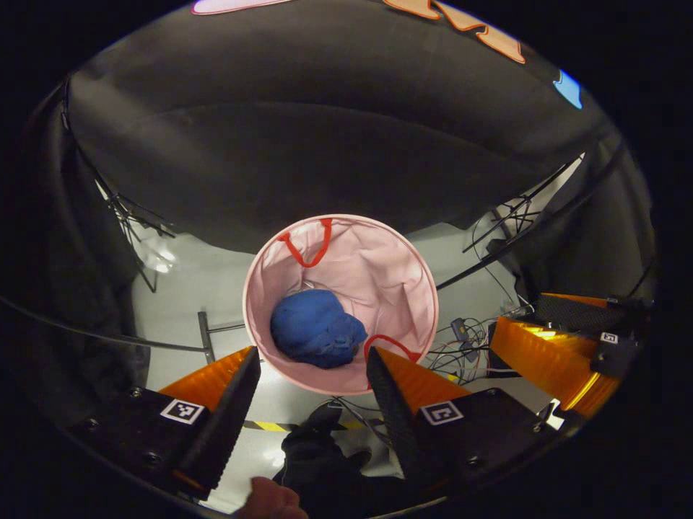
Checking the spot at pixel (395, 151) against the spot at pixel (182, 239), the farther from the camera turns out to be the spot at pixel (182, 239).
The front-to-back separation from the spot at pixel (279, 123) back to the spot at pixel (346, 140) is 6cm.
Seen from the camera, the spot at pixel (159, 171) lies at a depth of 42cm.
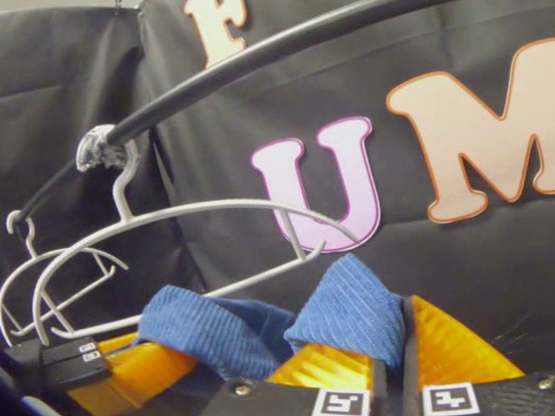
Checking the spot at pixel (479, 352) against the spot at pixel (258, 104), the farther from the camera turns out to be the spot at pixel (258, 104).
The front-to-back separation from the spot at pixel (504, 369) back to the spot at pixel (393, 271) is 55cm.
Seen from the camera, the spot at pixel (138, 73) lies at a depth of 89cm.
